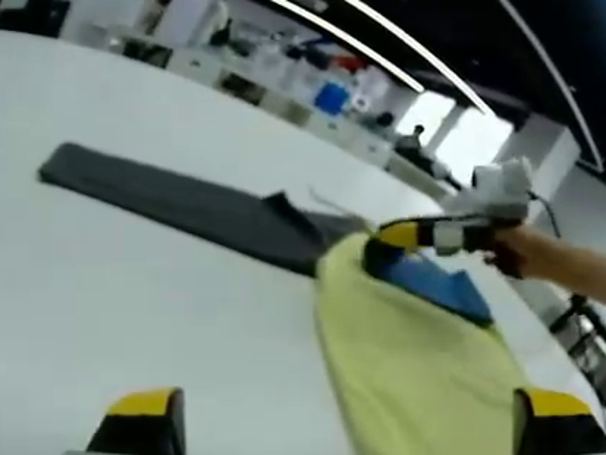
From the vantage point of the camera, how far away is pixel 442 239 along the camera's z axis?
1.084 ft

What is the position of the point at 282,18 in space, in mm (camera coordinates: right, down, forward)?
(-639, -4762, 5924)

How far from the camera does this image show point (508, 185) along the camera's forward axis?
0.950 ft

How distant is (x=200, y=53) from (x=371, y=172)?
1.70m

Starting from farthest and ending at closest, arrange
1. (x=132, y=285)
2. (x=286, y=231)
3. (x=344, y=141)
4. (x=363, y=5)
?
(x=363, y=5) > (x=344, y=141) > (x=286, y=231) > (x=132, y=285)

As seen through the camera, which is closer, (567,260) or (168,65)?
(567,260)

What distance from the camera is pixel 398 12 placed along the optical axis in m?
3.93

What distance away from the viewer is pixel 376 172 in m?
1.08

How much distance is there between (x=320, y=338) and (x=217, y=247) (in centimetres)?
12.1

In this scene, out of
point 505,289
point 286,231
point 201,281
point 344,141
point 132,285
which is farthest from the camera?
point 344,141

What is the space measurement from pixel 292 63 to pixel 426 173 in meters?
1.55

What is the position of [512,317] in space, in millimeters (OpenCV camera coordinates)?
(456, 191, 547)

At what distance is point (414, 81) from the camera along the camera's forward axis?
20.268ft

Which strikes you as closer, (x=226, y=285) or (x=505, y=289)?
(x=226, y=285)

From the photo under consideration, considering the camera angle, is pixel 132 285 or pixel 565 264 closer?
pixel 132 285

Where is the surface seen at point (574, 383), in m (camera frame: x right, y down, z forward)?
(0.592, 0.335, 0.422)

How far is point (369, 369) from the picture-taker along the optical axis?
0.23 metres

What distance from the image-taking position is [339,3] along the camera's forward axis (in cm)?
499.7

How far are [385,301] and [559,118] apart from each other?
16.179ft

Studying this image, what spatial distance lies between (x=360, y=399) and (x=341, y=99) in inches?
100.59

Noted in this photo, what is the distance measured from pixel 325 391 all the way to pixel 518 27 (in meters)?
3.81

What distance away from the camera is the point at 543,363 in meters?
0.43

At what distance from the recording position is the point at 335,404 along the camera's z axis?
18.5 centimetres
